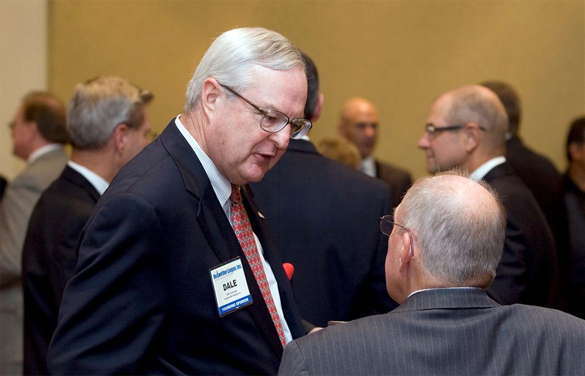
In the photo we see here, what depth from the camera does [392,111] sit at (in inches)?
240

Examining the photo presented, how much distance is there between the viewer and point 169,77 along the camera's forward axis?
5.75 m

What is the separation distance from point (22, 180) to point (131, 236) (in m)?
2.52

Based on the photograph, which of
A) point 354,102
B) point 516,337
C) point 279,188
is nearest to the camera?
point 516,337

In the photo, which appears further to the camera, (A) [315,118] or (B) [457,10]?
(B) [457,10]

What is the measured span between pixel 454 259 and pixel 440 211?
112mm

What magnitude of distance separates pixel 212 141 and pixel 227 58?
207mm

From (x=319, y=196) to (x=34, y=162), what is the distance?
81.6 inches

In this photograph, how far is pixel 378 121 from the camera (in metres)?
6.02

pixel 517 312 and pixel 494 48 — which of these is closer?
pixel 517 312

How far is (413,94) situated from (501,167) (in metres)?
3.06

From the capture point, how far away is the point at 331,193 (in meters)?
2.53

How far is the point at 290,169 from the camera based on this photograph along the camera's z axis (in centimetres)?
255

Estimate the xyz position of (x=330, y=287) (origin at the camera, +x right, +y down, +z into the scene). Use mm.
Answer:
(142, 372, 2484)

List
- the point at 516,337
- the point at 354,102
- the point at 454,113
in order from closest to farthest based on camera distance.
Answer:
the point at 516,337
the point at 454,113
the point at 354,102

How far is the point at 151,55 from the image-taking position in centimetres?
574

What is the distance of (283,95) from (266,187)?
928mm

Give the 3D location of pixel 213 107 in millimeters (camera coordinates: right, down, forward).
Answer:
(-196, -200, 1651)

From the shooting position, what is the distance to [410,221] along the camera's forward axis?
156 cm

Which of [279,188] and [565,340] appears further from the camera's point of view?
[279,188]

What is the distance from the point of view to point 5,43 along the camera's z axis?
17.1 ft

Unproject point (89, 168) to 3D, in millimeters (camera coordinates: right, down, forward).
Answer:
(-866, -82, 2846)

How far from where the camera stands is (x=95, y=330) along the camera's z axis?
57.8 inches
